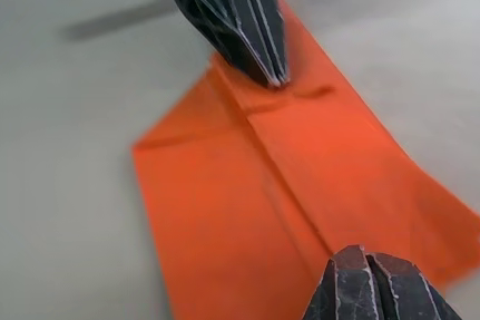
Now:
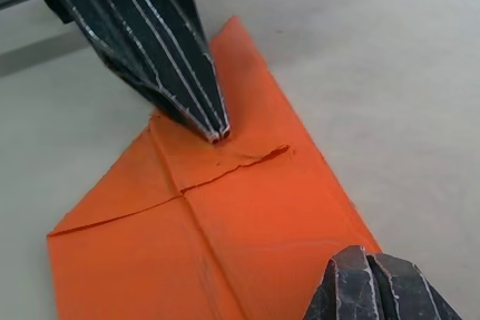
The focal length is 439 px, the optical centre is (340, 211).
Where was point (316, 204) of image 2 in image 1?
[360, 124]
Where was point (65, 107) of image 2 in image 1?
[133, 57]
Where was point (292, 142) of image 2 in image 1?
[334, 81]
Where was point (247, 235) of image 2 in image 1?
[303, 146]
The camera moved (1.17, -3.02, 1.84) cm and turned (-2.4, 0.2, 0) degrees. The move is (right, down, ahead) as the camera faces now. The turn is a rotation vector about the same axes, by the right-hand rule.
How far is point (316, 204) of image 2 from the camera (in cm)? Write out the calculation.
Match in image 1: (360, 124)
Lens distortion: small
With the camera's turn undone = (360, 124) rotated by (2.4, -0.2, 0) degrees = (359, 105)
Disparity in y = 105 − 204 = -99 px
Pixels from centre = 105 − 211 = -106 px
Depth = (focal length × move down − pixels from centre × move ahead) / disparity = (439 × (-3.02) − (-106) × 1.84) / (-99) = (-1325.78 − (-195.04)) / (-99) = -1130.74 / (-99) = 11.4 cm
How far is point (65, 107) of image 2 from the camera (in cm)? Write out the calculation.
Match in image 1: (133, 57)
Lens distortion: too large to triangulate
Estimated depth ≈ 14.1 cm
